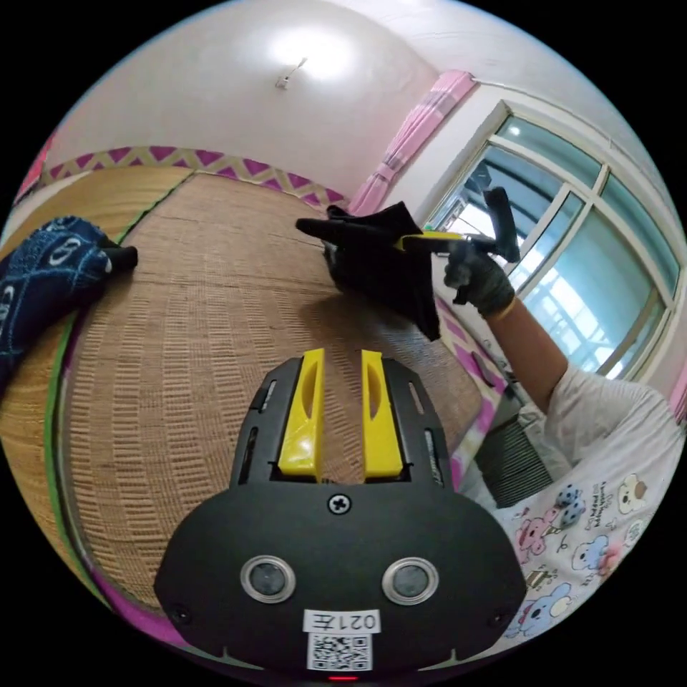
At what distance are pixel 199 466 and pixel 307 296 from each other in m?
0.395

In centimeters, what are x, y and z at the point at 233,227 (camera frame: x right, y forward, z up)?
(-37.4, 53.2, 39.6)

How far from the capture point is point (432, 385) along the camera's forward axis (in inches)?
19.25

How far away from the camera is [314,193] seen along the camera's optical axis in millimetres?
1671

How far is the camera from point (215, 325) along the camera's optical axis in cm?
27.9

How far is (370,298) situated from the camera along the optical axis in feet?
2.059

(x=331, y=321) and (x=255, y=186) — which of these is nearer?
(x=331, y=321)

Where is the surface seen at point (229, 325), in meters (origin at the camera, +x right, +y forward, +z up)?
(-0.190, 0.292, 0.035)

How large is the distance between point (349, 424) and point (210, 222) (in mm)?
708

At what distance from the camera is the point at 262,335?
0.317 meters

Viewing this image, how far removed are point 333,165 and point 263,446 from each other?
228.7cm

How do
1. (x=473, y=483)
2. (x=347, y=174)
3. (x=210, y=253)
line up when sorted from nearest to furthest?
1. (x=210, y=253)
2. (x=473, y=483)
3. (x=347, y=174)

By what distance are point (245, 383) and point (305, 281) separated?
0.337 metres

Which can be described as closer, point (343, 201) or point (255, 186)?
point (255, 186)

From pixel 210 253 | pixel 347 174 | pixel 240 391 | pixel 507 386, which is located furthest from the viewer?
pixel 347 174

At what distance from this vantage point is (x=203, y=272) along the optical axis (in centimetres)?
33.4

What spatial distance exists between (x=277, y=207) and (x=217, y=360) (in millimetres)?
1101

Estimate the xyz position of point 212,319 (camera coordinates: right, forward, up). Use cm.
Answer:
(-21.8, 28.1, 4.6)

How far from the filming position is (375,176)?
149.6 cm

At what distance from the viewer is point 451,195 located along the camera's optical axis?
52.91 inches

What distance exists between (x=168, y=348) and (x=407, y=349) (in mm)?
522

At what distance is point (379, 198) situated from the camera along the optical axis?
1630mm

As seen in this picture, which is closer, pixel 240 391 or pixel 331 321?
pixel 240 391
